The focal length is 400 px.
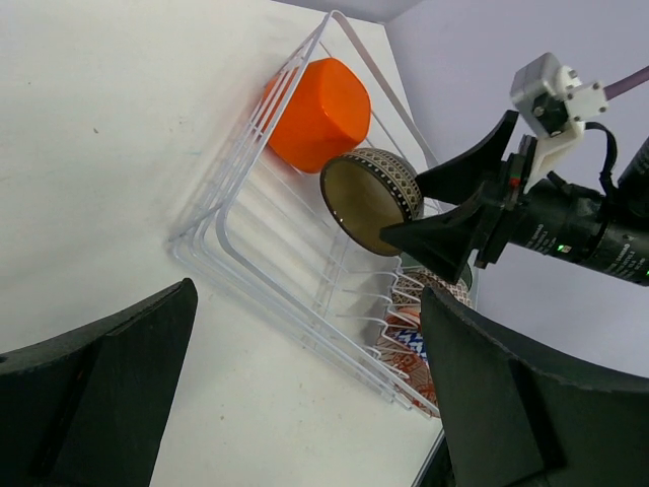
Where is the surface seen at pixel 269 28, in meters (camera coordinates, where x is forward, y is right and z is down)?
(0.499, -0.068, -0.275)

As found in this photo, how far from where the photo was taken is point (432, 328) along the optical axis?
0.430 feet

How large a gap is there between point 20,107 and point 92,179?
0.065 metres

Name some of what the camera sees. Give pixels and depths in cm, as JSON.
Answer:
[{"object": "rack", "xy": [251, 127], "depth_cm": 44.0}]

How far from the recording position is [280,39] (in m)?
0.513

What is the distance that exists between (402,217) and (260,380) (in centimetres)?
21.6

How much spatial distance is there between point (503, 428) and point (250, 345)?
0.343 meters

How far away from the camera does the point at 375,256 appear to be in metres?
0.597

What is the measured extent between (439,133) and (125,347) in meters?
0.794

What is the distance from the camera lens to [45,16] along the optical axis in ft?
0.998

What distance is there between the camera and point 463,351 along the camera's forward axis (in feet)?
0.333

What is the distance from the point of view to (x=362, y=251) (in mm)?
574

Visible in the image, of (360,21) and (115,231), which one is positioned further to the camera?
(360,21)

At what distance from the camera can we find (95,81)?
1.065 feet

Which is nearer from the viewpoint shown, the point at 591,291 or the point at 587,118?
the point at 587,118

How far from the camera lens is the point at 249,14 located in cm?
47.8

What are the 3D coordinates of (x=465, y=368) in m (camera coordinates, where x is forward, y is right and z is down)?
(0.100, 0.036, 0.031)

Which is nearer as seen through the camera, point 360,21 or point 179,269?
point 179,269
